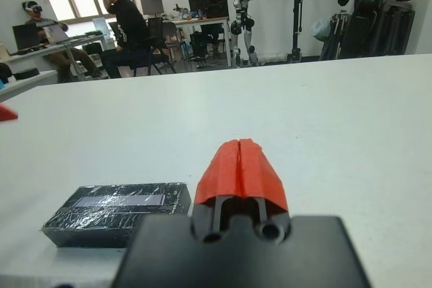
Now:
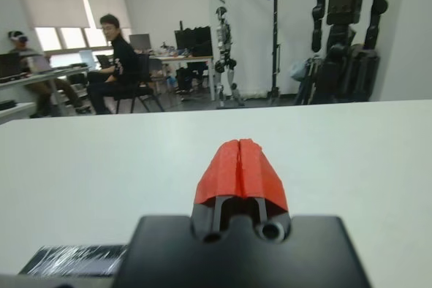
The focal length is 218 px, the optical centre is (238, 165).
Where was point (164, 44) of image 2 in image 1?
[176, 6]
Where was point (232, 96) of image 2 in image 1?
[249, 60]
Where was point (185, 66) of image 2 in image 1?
[199, 29]
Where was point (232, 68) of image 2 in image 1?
[249, 29]
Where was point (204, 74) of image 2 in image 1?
[219, 38]
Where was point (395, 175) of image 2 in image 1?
[425, 128]
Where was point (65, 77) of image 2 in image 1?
[81, 47]
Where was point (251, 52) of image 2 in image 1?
[270, 10]
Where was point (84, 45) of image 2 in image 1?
[97, 13]
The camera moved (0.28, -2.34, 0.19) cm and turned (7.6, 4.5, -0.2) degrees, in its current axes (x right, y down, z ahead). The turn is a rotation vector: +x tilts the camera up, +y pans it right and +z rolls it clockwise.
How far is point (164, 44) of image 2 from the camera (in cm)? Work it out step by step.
Match in image 1: (176, 6)
Lens distortion: small
With the camera's turn undone = (176, 6) rotated by (-7.6, -4.5, 0.2) degrees = (163, 43)
Parallax in x = 163 - 164 = -1 px, too small to triangulate
Depth ≈ 396.4 cm
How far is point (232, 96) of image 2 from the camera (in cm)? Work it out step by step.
Match in image 1: (249, 60)
Lens distortion: small
With the camera's turn undone = (249, 60) rotated by (-7.6, -4.5, 0.2) degrees = (232, 94)
Parallax in y = 94 - 96 = -2 px, too small to triangulate
Depth ≈ 331.9 cm
